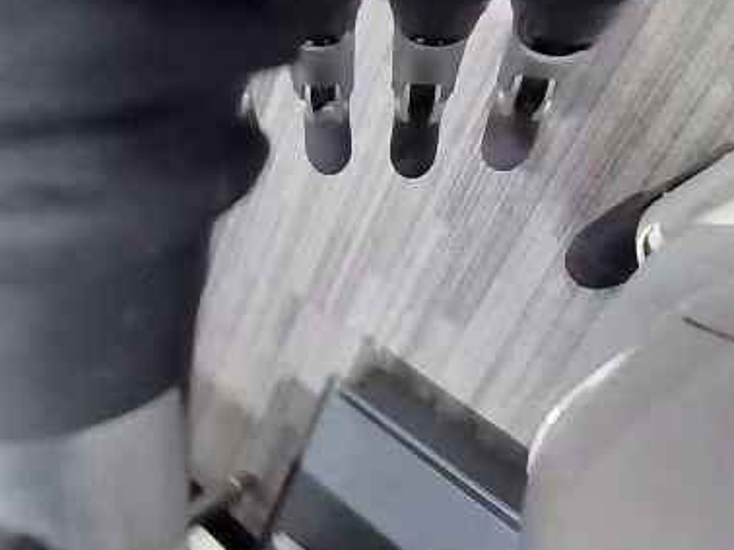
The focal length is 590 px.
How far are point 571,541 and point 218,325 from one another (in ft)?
2.356

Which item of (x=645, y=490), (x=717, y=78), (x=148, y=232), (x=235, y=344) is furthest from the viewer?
(x=235, y=344)

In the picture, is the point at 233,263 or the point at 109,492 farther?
the point at 233,263

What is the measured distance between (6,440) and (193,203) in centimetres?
3.6

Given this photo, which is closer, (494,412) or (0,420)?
(0,420)

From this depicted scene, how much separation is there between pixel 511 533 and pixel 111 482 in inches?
20.99

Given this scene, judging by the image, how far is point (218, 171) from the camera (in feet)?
0.199

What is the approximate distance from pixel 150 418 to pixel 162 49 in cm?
4.5

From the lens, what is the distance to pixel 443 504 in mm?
565

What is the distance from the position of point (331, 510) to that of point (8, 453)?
0.601m

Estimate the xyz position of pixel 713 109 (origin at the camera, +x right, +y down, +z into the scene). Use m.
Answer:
(0.297, -0.142, 0.535)

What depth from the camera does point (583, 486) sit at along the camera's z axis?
136 millimetres

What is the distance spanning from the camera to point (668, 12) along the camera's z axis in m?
0.539

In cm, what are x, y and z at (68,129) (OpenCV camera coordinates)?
(-2.5, -1.2, 4.9)

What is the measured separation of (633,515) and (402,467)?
480mm

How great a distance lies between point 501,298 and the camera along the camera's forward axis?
63.4 cm

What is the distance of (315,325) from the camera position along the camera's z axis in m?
0.737

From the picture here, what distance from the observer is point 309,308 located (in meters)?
0.735

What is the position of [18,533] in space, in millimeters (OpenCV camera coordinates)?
(-44, 33, 72)

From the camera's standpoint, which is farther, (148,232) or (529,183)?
(529,183)

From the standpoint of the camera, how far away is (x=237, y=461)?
2.704 ft

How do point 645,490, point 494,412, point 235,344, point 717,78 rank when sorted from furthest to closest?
1. point 235,344
2. point 494,412
3. point 717,78
4. point 645,490

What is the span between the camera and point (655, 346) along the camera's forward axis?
166 mm
